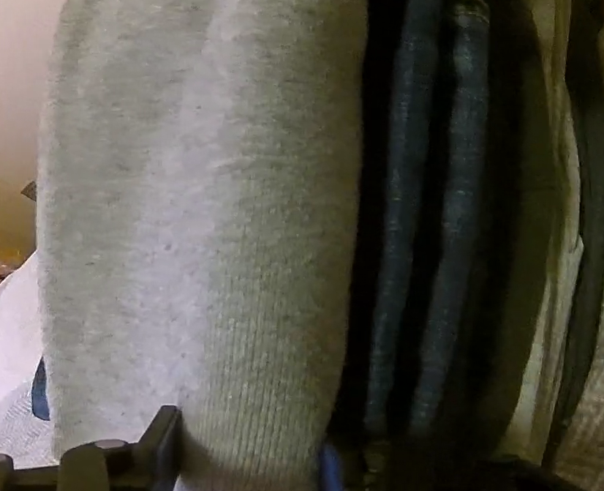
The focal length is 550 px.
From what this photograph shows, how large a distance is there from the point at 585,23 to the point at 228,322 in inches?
9.79

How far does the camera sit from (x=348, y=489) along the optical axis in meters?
0.100

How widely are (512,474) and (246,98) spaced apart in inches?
3.74

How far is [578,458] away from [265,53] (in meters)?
0.186

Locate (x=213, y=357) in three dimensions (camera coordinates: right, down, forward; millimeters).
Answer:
(-20, 25, 121)

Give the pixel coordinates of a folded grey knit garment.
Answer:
[203, 208]

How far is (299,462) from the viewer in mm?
119

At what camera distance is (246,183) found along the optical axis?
119 millimetres

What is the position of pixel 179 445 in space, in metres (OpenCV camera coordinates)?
(-0.029, 0.048, 0.122)

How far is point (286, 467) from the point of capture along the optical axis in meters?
0.118

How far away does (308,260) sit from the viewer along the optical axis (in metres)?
0.117

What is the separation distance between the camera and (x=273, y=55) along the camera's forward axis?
116 mm

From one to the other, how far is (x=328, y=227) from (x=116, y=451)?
6.5 centimetres

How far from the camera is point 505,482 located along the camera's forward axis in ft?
0.279

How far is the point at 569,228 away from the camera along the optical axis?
205 millimetres
